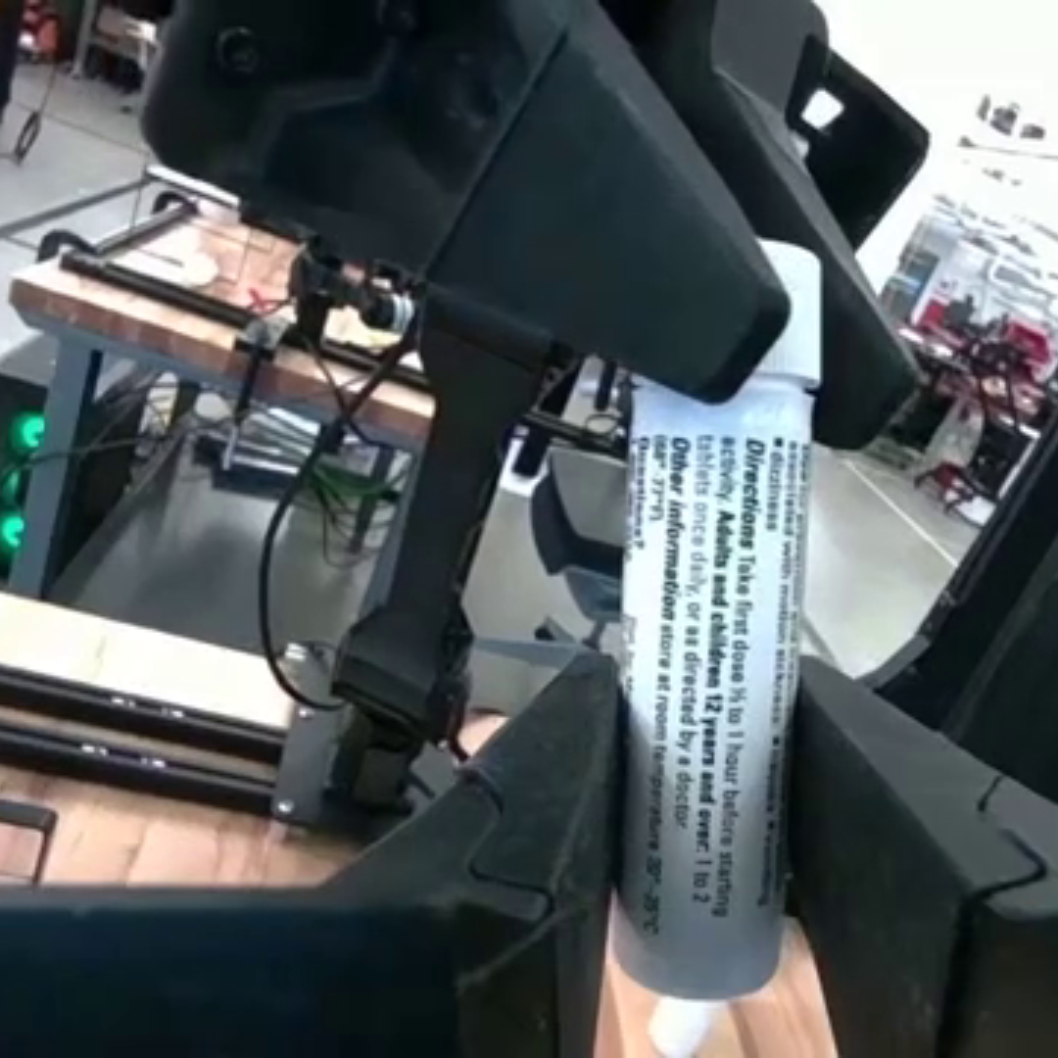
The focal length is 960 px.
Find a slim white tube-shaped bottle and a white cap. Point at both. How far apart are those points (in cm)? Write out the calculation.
Slim white tube-shaped bottle: pixel (721, 454), depth: about 9.0 cm
White cap: pixel (792, 357), depth: about 9.3 cm
Offset in the image plane: about 1.2 cm
Depth offset = 9.3 - 9.0 = 0.3 cm
Straight-line distance = sqrt(offset in the image plane^2 + depth offset^2) = sqrt(1.2^2 + 0.3^2) = 1.2 cm
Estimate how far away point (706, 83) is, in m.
0.131
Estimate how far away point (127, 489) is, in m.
2.276
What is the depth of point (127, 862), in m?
0.572
